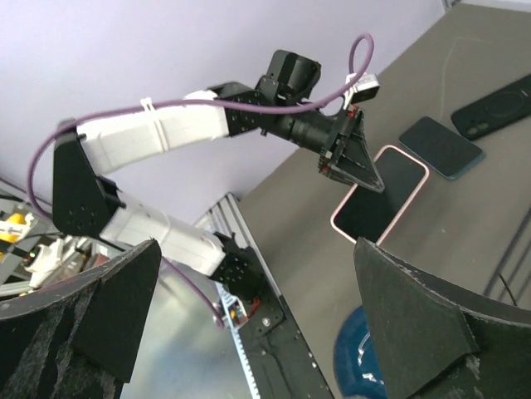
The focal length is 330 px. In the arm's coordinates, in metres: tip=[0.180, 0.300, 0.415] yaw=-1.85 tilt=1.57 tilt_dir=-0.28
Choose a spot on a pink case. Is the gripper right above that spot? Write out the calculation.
Pink case: pixel (387, 147)
Going straight down, the gripper lands at: (438, 389)
Offset right in the image ≈ 0.049 m (measured in the arm's xy plane; from this camera angle, the point appears left of the landing spot)
Offset up in the image ≈ 0.319 m
Image right, in the arm's axes = (cos(yaw), sin(yaw)) = (cos(-1.85), sin(-1.85)) = (-0.276, -0.961)
Image up, in the arm's axes = (-sin(yaw), cos(yaw)) = (0.961, -0.276)
Move = offset right × image right + offset up × image up = 0.049 × (-0.276, -0.961) + 0.319 × (0.961, -0.276) = (0.293, -0.135) m
Goal = tip + move = (0.180, 0.300) + (0.293, -0.135) = (0.473, 0.165) m
Length of the move = √(0.293² + (-0.135)²) = 0.323 m
Lined up (within 0.02 m)? 0.323 ≥ 0.02, so no
